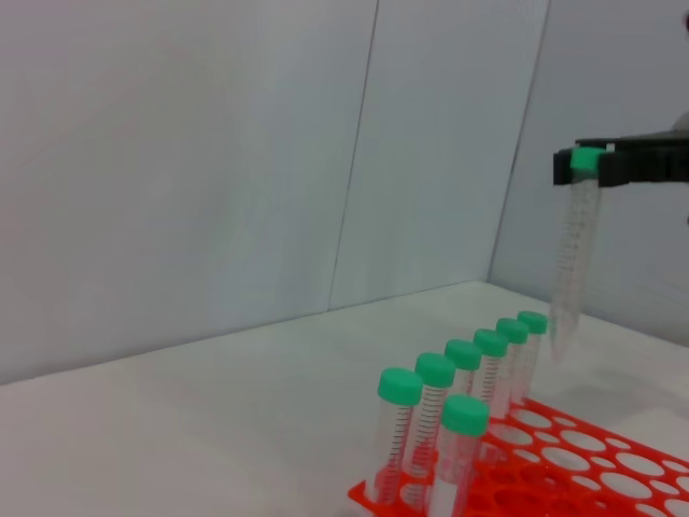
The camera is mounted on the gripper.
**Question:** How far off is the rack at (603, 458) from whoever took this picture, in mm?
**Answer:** Estimated at 414 mm.

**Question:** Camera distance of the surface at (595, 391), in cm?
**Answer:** I'd estimate 66.3 cm.

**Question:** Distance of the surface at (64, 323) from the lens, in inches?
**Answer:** 20.6 in.

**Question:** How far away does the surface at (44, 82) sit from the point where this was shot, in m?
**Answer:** 0.462 m.

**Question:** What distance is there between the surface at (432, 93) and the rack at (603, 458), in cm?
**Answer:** The distance is about 50.0 cm.

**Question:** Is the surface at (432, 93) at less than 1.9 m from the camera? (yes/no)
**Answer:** Yes

